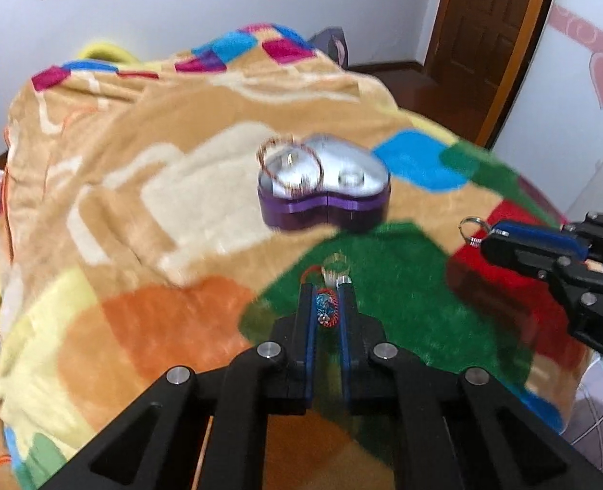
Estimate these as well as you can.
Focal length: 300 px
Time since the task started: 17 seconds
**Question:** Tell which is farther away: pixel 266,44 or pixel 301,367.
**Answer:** Pixel 266,44.

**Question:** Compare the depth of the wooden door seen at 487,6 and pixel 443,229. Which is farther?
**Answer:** The wooden door seen at 487,6.

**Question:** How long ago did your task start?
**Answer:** My task started 17 seconds ago.

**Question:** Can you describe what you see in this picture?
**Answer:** Black gripper jaws hold a small item with red and blue on it above a colorful blanket, where a purple heart-shaped box sits with a ring-shaped band on it, and a second gripper on the right holds a small ring.

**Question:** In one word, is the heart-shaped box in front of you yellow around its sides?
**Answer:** Purple

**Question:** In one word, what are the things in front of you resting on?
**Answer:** Blanket

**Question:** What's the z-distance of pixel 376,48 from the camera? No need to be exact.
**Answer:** ~1586 mm.

